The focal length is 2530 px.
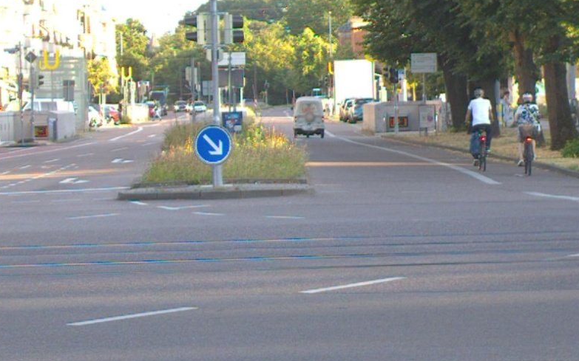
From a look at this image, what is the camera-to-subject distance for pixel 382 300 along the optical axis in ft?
63.3

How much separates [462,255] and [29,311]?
637 cm

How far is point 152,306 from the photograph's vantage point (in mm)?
18972

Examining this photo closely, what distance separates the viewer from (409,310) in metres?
18.3

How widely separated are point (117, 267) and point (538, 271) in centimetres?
411

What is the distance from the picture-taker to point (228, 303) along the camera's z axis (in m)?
19.1

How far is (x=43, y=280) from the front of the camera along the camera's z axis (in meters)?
21.8

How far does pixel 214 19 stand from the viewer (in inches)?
1814

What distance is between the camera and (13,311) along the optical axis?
729 inches

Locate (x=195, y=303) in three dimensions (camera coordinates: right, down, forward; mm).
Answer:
(-713, 926, 19170)

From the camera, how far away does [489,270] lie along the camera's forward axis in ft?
71.8

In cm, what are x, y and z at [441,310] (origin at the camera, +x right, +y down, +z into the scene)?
(110, 93, 1834)

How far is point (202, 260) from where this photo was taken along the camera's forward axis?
2415cm

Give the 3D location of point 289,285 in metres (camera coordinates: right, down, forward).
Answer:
(0.00, 0.84, 20.45)
